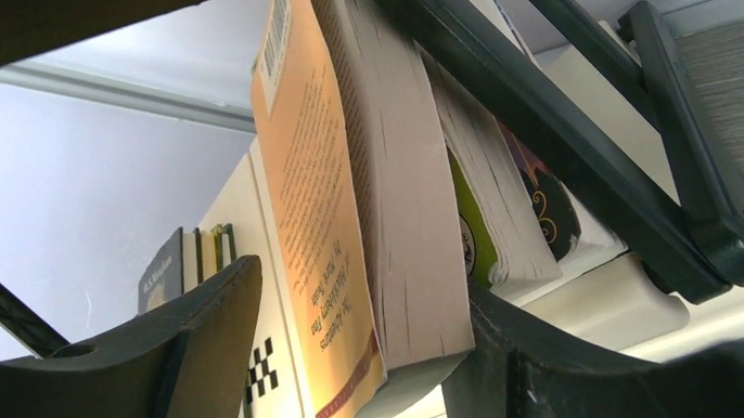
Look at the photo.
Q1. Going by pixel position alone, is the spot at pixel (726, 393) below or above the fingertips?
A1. below

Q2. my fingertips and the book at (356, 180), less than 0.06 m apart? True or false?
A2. true

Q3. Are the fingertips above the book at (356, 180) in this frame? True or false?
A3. false

